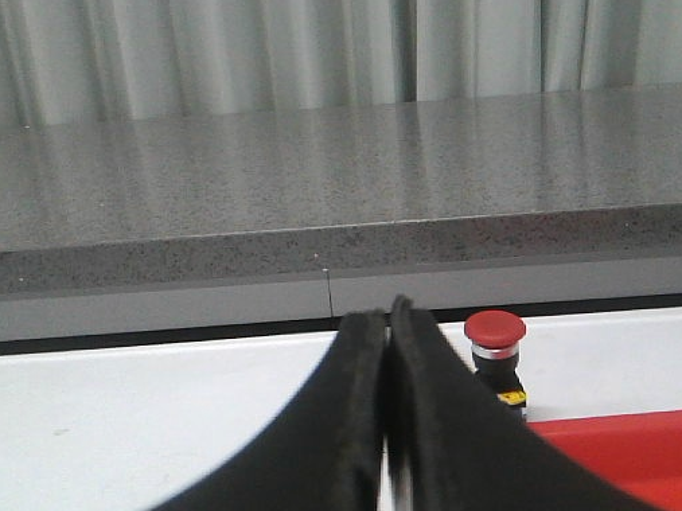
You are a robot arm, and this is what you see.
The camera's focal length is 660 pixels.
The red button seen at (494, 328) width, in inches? roughly 1.5 in
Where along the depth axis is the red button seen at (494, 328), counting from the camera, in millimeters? roughly 412 mm
